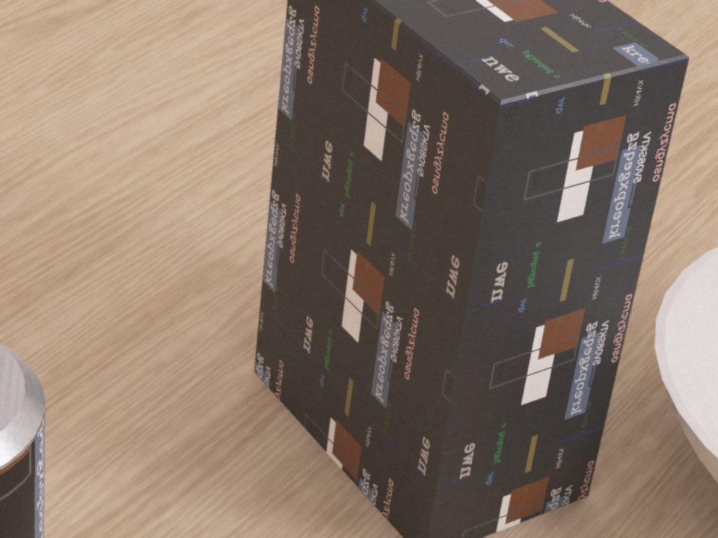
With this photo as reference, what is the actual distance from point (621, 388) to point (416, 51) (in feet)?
0.606

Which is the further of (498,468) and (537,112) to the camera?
(498,468)

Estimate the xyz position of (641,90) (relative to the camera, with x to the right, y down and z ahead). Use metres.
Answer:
(0.073, -0.046, 0.487)

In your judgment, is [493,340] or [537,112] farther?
[493,340]

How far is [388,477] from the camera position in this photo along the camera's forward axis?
0.554m

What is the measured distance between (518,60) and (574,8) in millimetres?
36

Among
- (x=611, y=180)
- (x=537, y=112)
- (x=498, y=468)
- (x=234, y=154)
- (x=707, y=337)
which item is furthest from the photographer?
(x=234, y=154)

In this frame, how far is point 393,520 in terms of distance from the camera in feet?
1.828

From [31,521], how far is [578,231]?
7.13 inches

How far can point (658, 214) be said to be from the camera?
2.354 ft

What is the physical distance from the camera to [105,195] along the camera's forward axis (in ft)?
2.261

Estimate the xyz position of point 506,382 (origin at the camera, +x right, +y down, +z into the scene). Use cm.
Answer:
(4.1, 3.2, 52.4)

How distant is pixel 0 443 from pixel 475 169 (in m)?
0.156

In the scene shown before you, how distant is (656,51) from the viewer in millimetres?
490

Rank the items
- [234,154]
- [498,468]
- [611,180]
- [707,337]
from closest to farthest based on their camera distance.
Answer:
[611,180], [498,468], [707,337], [234,154]

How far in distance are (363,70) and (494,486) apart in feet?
0.422

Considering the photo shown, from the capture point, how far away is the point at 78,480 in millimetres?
562

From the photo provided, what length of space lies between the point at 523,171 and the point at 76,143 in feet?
0.924

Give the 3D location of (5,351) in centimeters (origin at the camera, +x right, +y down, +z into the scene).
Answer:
(-7.4, 1.7, 39.5)

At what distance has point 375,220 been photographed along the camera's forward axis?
0.524 m

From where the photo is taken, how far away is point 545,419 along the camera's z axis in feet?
1.784

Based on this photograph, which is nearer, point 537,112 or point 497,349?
point 537,112

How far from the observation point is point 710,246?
0.703 meters
